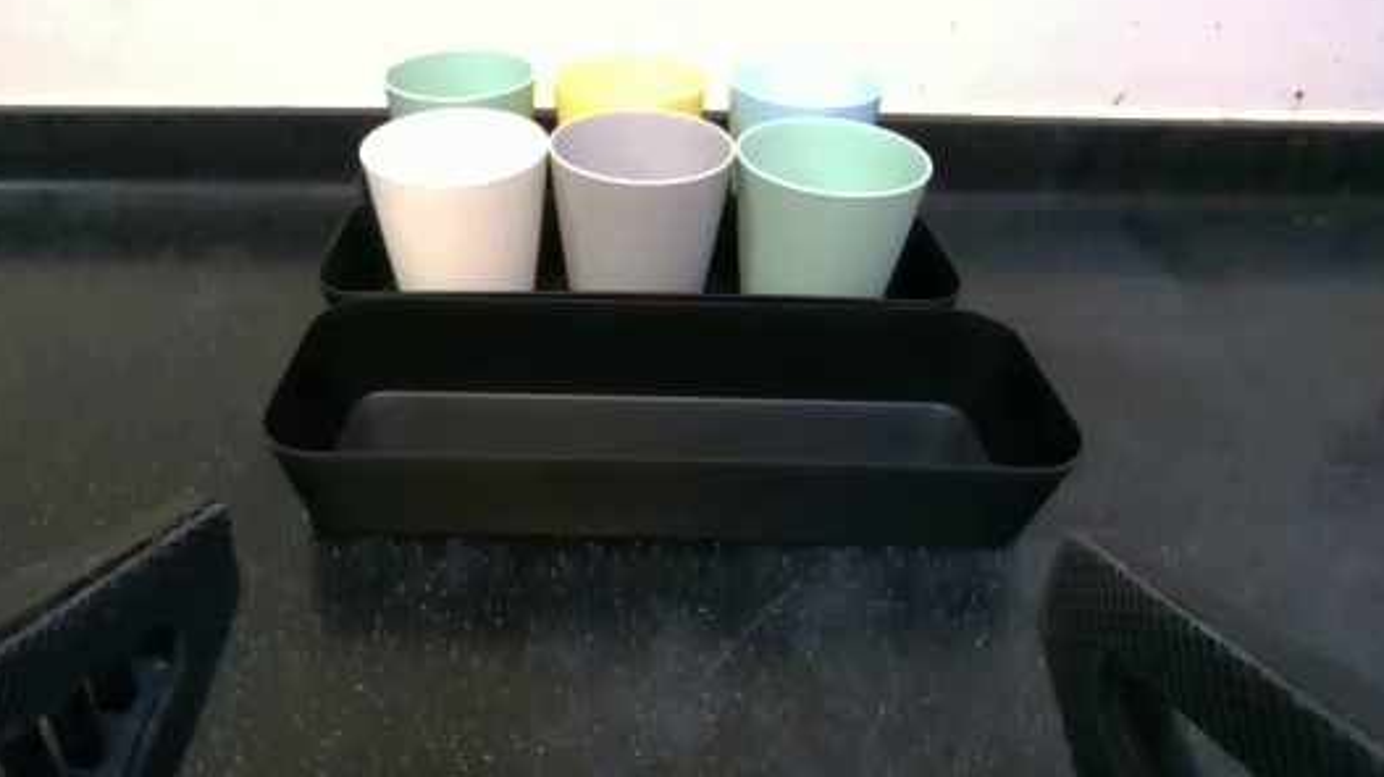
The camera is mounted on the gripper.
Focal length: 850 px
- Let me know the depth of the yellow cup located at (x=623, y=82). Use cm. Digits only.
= 44.1
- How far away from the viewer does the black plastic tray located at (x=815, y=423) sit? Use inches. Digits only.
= 13.1
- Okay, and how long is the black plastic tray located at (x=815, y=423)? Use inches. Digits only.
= 10.3
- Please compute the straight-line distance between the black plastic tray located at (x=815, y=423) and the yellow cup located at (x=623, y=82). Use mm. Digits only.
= 208
